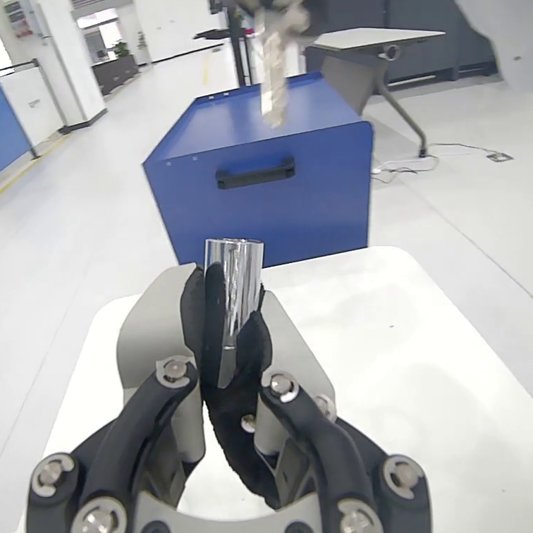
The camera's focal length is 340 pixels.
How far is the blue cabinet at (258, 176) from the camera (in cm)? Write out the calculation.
True span ≈ 40.3 cm
Edges: (155, 198), (371, 153)
Apparent span = √((371 - 155)² + (198 - 153)²) = 221 px
Depth = focal length · true span / apparent span = 340 · 40.3 / 221 = 62.0 cm
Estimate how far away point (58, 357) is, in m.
1.516
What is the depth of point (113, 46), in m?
5.732
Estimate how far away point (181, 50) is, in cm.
586.6
